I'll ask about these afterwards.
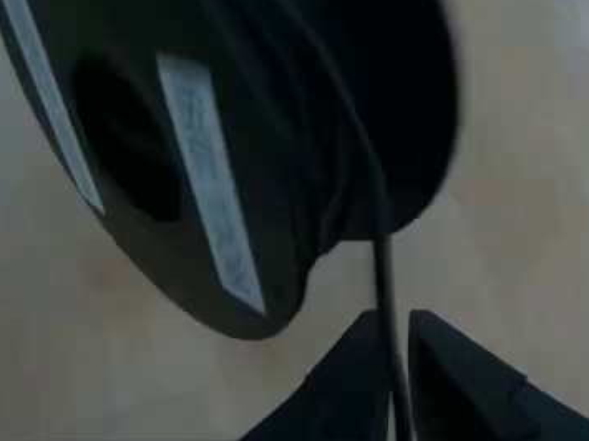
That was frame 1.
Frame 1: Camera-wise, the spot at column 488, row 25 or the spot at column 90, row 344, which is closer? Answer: spot at column 90, row 344
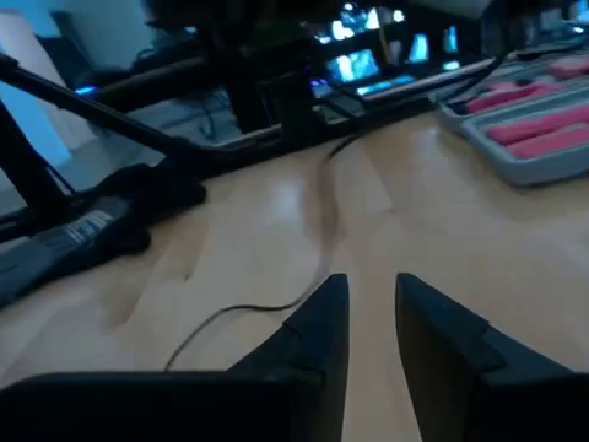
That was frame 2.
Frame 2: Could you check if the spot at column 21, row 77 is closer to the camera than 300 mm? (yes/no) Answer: no
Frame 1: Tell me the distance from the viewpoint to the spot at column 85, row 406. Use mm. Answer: 157
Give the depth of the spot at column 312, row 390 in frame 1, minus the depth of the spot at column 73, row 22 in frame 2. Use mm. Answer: -3380
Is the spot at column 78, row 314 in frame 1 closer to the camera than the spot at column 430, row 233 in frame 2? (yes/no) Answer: yes
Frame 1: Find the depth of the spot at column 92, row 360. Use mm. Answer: 162
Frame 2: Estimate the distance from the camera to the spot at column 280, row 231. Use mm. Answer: 354
